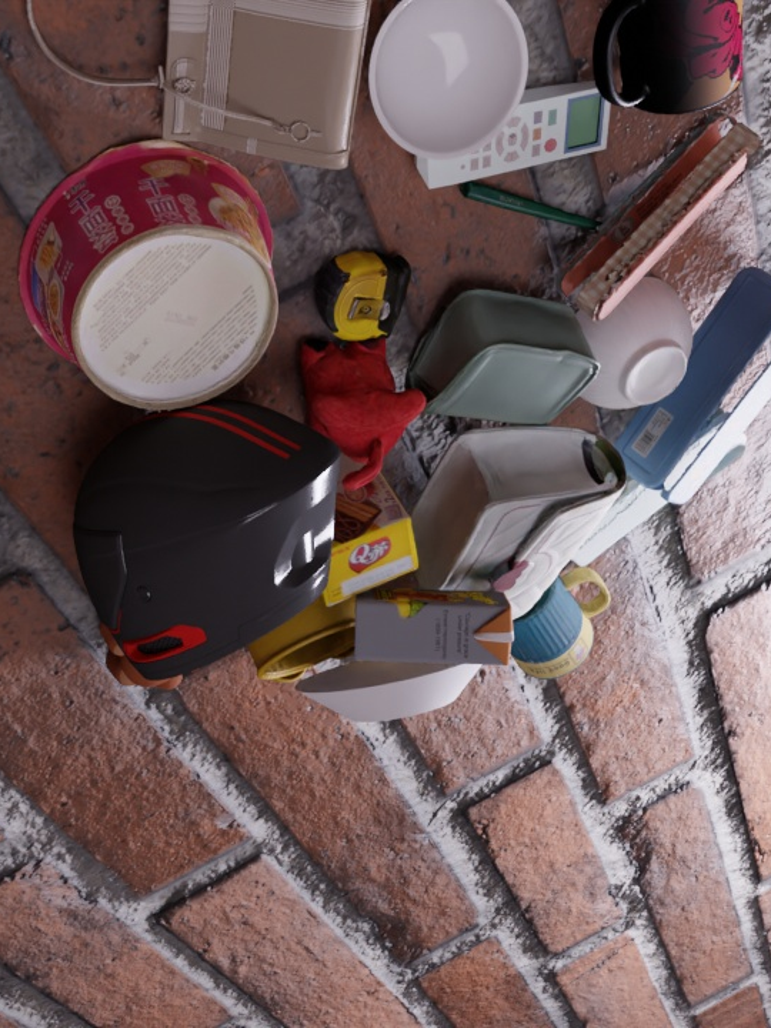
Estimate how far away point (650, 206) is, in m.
0.971
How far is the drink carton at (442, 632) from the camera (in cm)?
105.7
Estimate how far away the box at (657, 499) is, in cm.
122.4
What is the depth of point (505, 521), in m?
1.065
